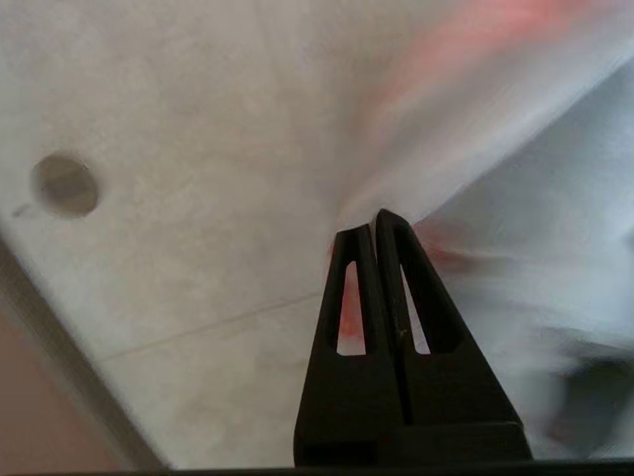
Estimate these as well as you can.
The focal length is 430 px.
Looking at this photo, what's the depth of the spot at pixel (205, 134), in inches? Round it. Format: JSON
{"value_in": 16}
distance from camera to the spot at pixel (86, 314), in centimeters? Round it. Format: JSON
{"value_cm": 47}
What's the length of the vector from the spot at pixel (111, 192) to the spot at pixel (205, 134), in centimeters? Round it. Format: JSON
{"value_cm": 11}
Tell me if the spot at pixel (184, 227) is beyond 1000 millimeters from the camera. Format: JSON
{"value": false}
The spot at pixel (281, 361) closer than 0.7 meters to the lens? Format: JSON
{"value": true}
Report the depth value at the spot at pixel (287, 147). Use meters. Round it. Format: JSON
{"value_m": 0.40}
